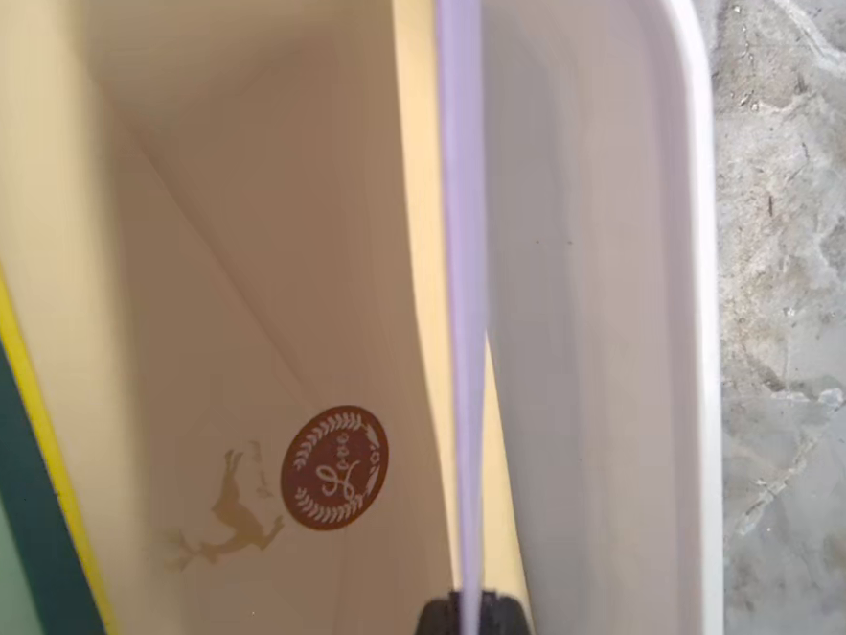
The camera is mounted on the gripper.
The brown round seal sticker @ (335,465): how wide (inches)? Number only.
1.0
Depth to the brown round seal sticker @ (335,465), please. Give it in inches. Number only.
6.2
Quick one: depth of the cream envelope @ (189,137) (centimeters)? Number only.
12.9
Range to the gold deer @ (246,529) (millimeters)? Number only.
150
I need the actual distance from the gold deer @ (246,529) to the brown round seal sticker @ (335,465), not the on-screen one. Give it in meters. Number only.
0.024
